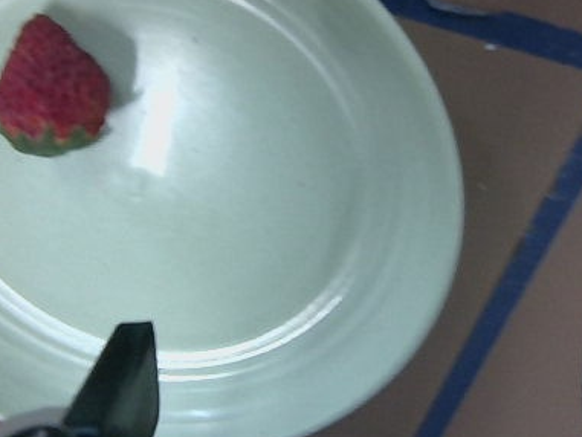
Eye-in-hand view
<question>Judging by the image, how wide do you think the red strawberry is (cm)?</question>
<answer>about 3cm</answer>
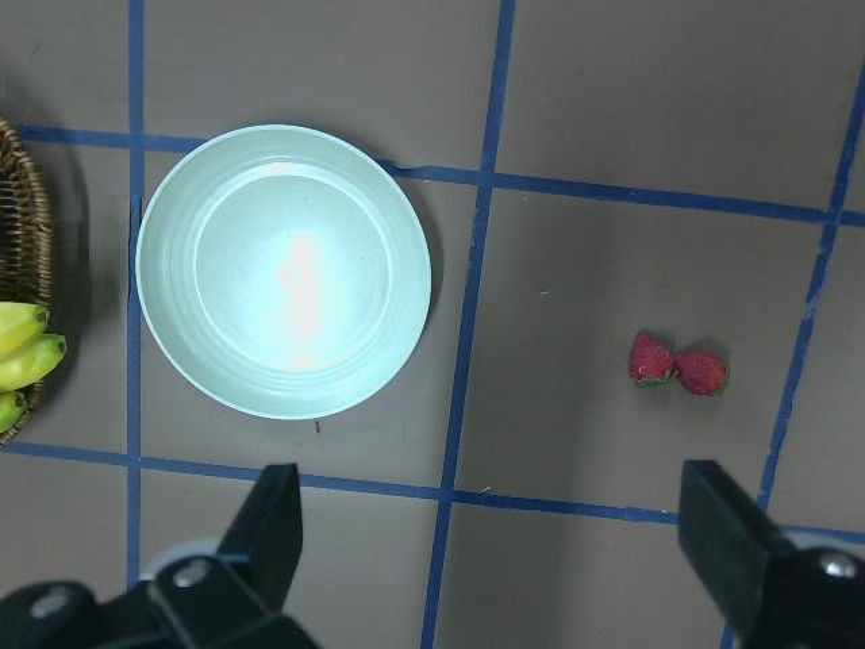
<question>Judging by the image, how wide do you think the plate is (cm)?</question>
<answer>about 20cm</answer>
